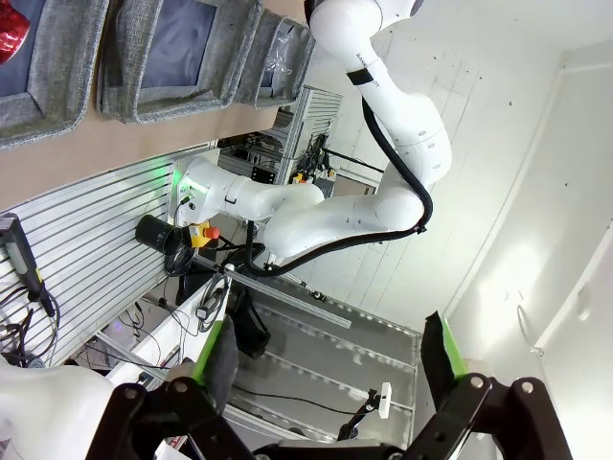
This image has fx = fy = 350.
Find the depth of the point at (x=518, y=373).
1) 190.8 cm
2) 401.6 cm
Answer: 1
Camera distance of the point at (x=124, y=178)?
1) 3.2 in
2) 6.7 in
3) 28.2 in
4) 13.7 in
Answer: 3
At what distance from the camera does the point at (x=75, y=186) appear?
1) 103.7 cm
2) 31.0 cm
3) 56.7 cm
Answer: 3
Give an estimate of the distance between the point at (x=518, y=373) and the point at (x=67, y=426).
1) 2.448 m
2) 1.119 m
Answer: 1
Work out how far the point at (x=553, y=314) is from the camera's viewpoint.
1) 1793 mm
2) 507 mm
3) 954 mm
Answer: 1
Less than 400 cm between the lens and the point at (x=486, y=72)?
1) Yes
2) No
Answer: 1
